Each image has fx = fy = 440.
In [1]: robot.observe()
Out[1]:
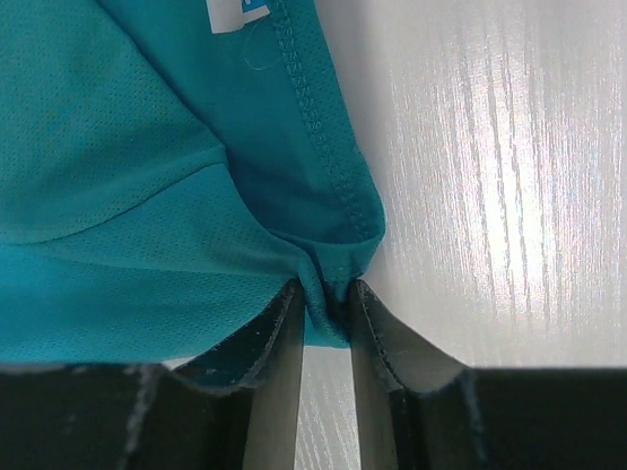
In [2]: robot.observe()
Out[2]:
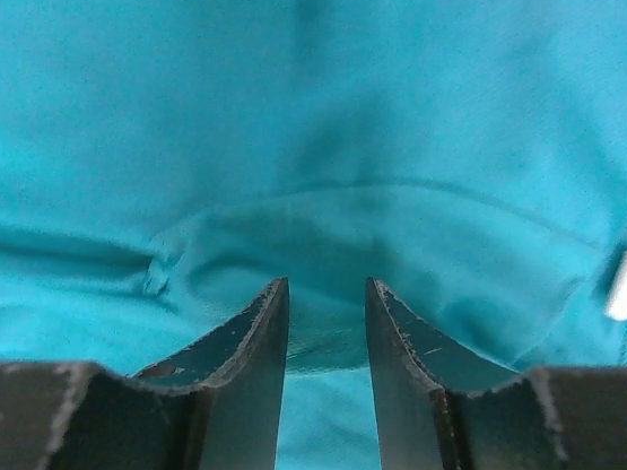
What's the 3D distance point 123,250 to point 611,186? 7.9 inches
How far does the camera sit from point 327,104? 6.9 inches
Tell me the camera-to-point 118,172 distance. 7.4 inches
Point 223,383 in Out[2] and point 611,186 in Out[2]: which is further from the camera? point 611,186 in Out[2]
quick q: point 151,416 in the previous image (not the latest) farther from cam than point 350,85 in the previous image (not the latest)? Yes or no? no
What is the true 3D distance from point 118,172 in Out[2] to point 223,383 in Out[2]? 5.9 inches
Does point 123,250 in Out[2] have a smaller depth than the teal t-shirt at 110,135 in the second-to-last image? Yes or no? no
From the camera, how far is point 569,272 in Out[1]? 5.8 inches
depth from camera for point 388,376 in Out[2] 3.4 inches
